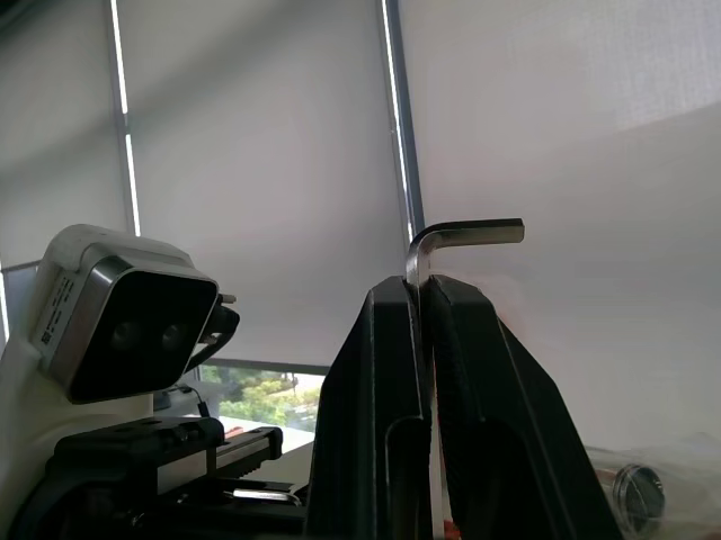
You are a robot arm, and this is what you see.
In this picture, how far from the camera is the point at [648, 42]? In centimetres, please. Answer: 51.6 centimetres
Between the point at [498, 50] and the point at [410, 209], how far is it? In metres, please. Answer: 0.274 metres
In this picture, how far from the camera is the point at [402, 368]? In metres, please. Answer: 0.066 metres
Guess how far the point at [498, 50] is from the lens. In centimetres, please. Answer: 63.2 centimetres
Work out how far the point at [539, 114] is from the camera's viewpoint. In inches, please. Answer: 23.7 inches
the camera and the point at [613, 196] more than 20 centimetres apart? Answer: Yes
